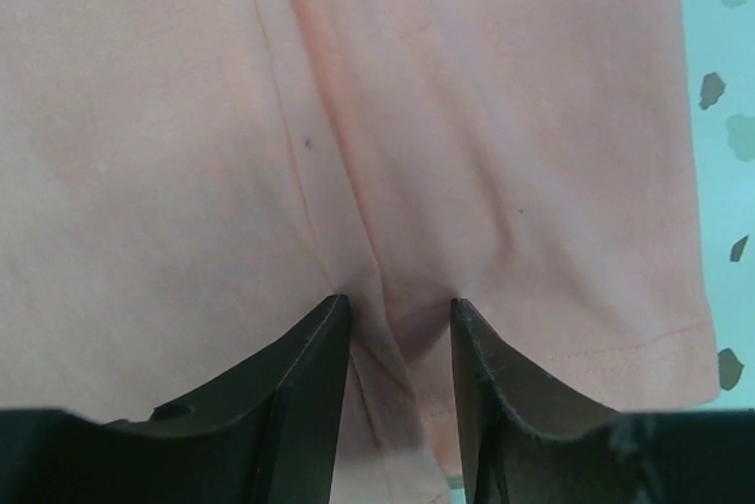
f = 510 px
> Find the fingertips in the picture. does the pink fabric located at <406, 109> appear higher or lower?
Higher.
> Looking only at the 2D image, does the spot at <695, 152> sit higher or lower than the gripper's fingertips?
Higher.
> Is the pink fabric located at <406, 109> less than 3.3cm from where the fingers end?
No.
